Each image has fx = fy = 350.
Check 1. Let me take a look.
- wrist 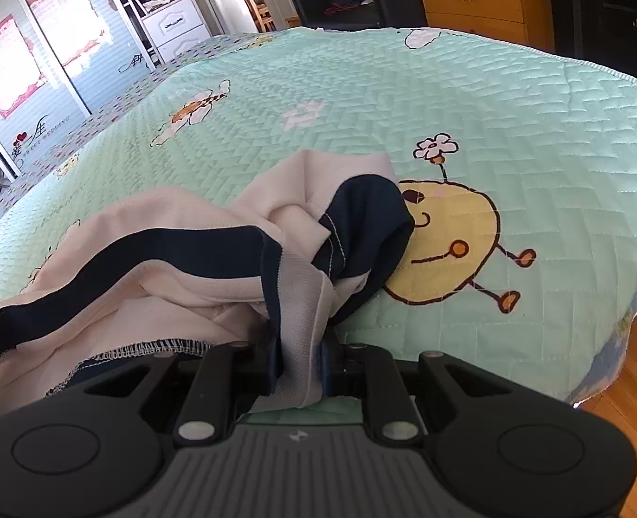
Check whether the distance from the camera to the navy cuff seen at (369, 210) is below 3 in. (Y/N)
N

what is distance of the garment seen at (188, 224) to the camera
Depth: 5.4 in.

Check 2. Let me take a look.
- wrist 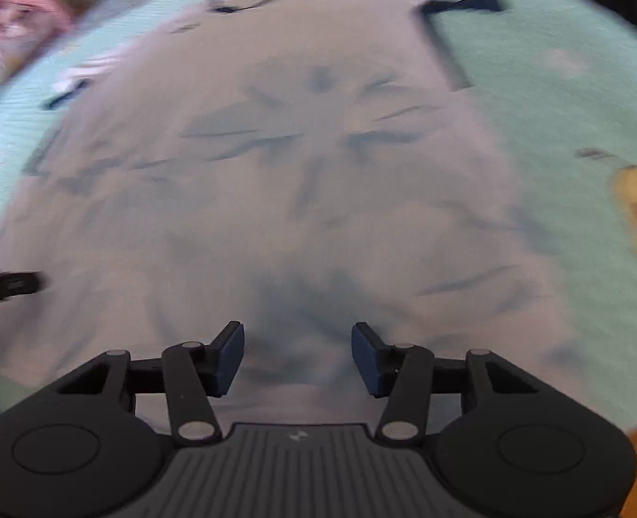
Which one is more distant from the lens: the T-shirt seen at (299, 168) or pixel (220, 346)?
The T-shirt seen at (299, 168), it's more distant.

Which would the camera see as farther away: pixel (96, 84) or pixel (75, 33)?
That would be pixel (75, 33).

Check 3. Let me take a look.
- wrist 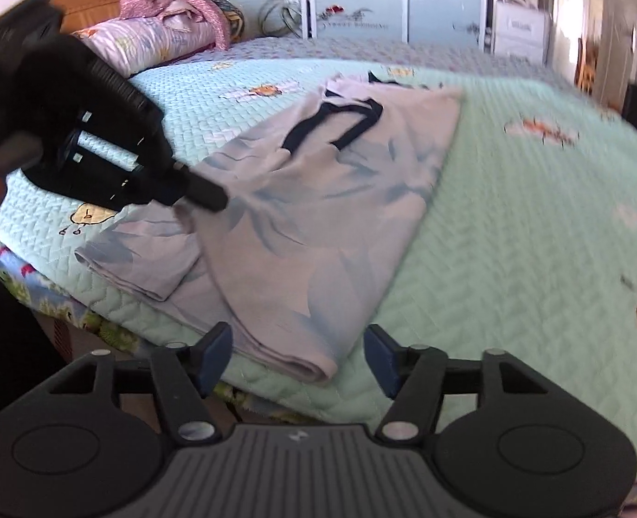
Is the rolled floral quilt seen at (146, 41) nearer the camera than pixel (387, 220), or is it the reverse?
Going with pixel (387, 220).

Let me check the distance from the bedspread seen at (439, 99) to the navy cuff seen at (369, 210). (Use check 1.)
~7.3 in

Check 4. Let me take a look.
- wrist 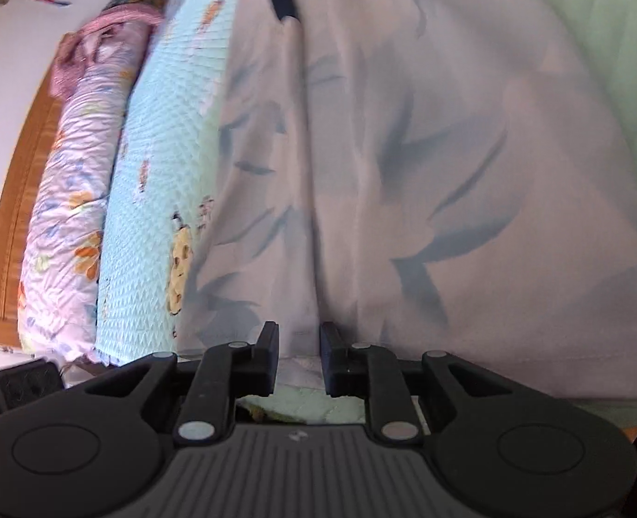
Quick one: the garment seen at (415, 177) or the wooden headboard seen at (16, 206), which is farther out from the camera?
Looks like the wooden headboard.

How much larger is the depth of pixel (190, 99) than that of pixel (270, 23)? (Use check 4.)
It's 7.0 in farther away.

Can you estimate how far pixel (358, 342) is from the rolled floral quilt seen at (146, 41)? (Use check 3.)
~57.4 in

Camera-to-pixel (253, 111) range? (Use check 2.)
Roughly 10.6 in.

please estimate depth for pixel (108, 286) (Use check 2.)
I'd estimate 8.0 in.

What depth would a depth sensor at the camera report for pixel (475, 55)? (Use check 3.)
It's roughly 48.8 in from the lens.

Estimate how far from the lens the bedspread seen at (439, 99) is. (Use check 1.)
It's about 10.1 in away.

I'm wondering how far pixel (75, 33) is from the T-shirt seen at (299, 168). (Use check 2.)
That's roughly 54.7 in.

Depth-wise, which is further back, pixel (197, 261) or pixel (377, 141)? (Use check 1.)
Pixel (377, 141) is further.

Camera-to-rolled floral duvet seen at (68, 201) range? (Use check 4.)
36.5 in, roughly.

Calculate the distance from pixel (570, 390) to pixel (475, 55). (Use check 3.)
Somewhere around 61.4 in.

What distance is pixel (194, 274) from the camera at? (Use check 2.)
I'd say 7.7 in.

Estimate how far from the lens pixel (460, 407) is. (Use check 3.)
It's 6.1 in away.

